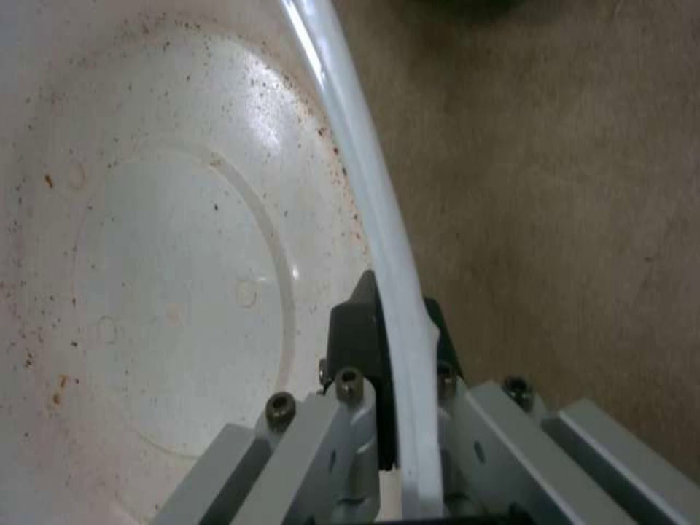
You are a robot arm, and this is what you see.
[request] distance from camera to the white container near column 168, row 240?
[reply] The camera sees the white container near column 168, row 240 at a depth of 18.2 cm.
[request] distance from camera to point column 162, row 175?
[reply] The camera sees point column 162, row 175 at a depth of 17.8 cm.
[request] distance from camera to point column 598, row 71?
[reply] The camera sees point column 598, row 71 at a depth of 59.7 cm.
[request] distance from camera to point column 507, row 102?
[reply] The camera sees point column 507, row 102 at a depth of 63.9 cm.
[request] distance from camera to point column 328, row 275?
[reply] The camera sees point column 328, row 275 at a depth of 17.2 cm.
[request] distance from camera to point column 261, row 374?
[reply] The camera sees point column 261, row 374 at a depth of 18.2 cm.
